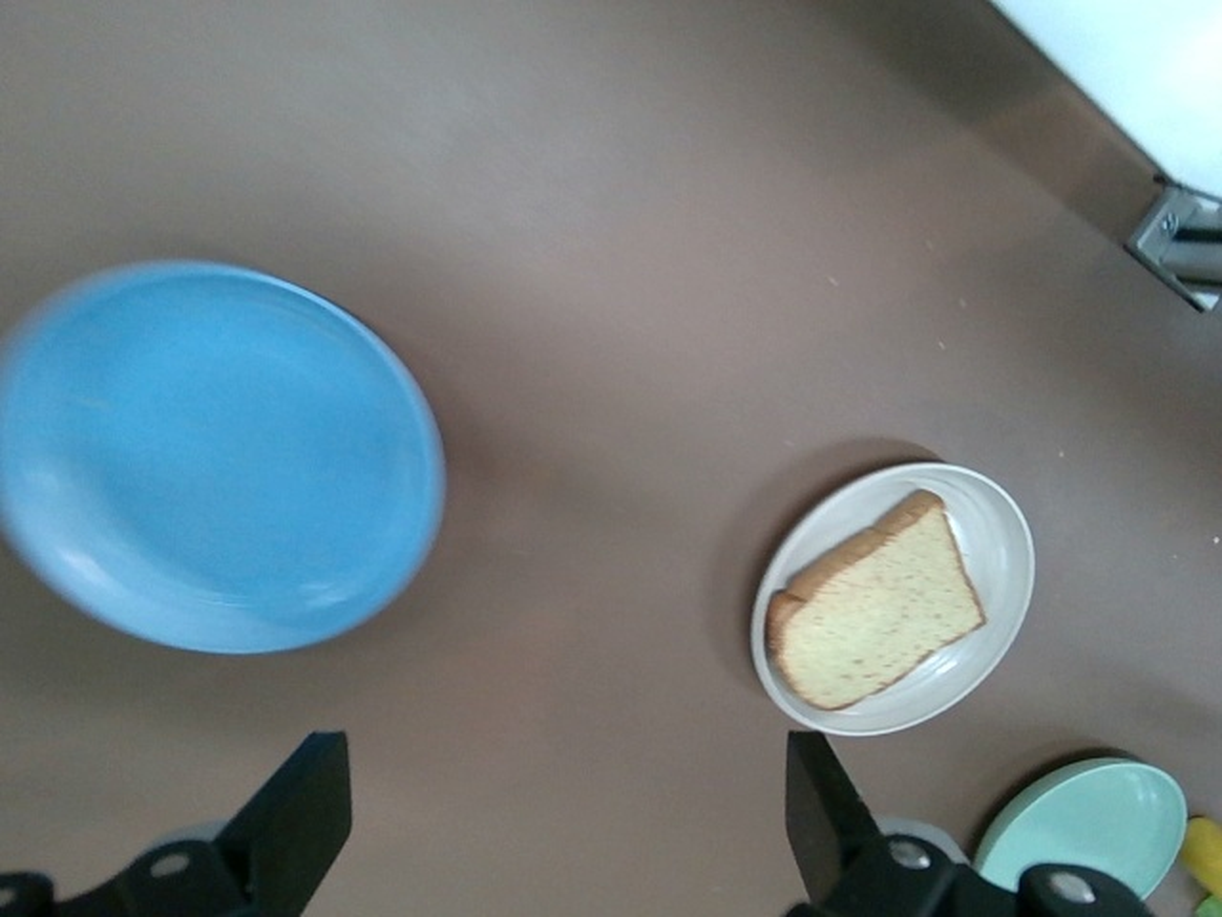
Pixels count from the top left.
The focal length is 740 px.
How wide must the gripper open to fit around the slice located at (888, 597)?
Roughly 5.5 inches

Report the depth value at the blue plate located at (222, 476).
Roughly 14.9 inches

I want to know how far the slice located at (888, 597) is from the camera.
Roughly 18.9 inches

